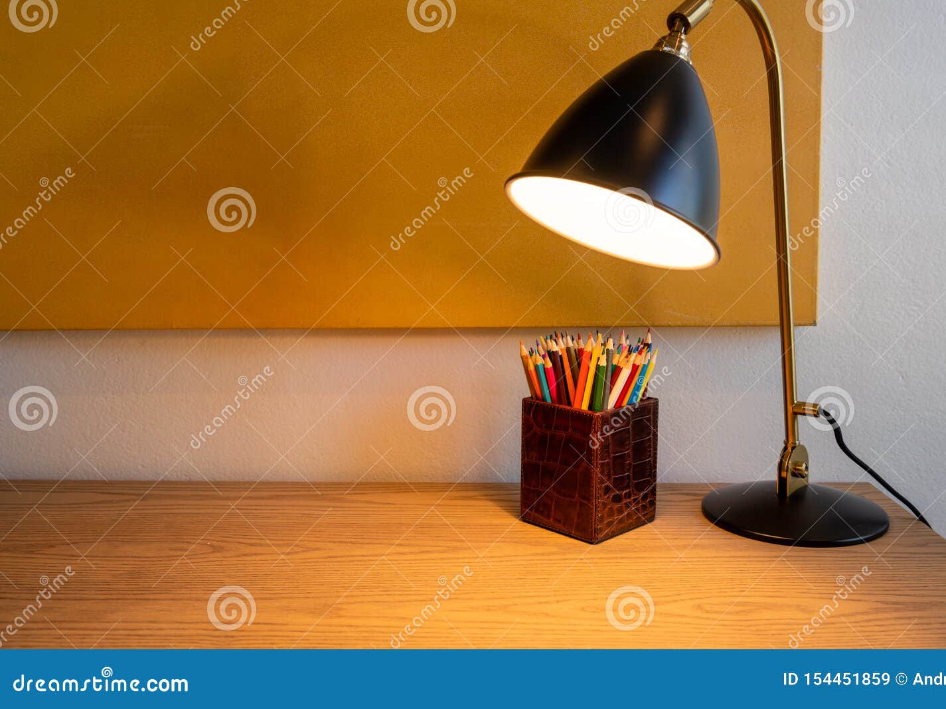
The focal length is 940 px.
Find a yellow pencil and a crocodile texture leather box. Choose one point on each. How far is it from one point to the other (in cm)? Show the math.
Yellow pencil: pixel (592, 372), depth: about 71.6 cm
Crocodile texture leather box: pixel (589, 468), depth: about 69.7 cm
Gap in the image plane: about 7.0 cm
Depth gap = 71.6 - 69.7 = 1.9 cm
Distance = sqrt(gap in the image plane^2 + depth gap^2) = sqrt(7.0^2 + 1.9^2) = 7.3 cm
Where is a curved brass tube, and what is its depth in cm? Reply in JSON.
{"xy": [781, 198], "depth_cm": 73.3}
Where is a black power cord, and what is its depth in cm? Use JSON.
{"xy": [868, 468], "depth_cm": 78.1}
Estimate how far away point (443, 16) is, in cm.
82.8
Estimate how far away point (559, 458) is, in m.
0.716
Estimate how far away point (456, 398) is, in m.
0.867
